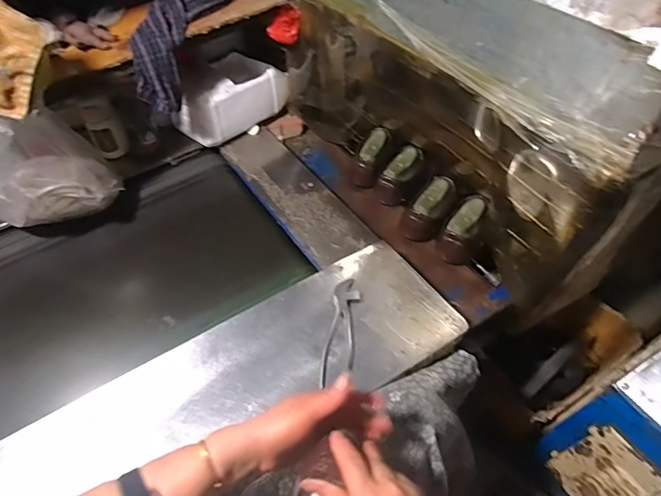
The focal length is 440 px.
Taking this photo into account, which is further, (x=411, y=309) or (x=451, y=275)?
(x=451, y=275)

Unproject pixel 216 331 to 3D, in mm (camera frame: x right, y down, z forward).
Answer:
(-185, 134, 696)

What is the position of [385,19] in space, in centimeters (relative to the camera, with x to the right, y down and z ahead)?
(8.9, -37.3, 72.5)

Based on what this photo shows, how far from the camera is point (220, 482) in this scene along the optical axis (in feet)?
1.39

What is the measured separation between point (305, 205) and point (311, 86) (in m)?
0.31

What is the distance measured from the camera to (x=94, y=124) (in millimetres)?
959

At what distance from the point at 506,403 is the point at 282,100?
91.3cm

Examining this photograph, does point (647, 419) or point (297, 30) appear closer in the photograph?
point (647, 419)

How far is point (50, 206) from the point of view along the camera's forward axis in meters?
0.77

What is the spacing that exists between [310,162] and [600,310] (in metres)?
0.84

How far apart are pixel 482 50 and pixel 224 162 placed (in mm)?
622

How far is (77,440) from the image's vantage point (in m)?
0.61

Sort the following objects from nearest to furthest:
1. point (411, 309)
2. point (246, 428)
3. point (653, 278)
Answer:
point (246, 428), point (411, 309), point (653, 278)

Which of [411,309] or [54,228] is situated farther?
[54,228]

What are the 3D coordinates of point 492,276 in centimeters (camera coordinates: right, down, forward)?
(32.1, 5.7, 90.2)

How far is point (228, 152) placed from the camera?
1031 millimetres

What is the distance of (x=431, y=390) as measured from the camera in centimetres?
61.6

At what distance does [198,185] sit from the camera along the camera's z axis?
99.3 centimetres

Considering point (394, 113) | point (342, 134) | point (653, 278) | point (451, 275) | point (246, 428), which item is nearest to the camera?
point (246, 428)

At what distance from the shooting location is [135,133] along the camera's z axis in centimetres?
97.9

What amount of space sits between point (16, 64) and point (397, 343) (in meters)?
0.70

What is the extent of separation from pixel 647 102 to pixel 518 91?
15.4cm

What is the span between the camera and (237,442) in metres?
0.43
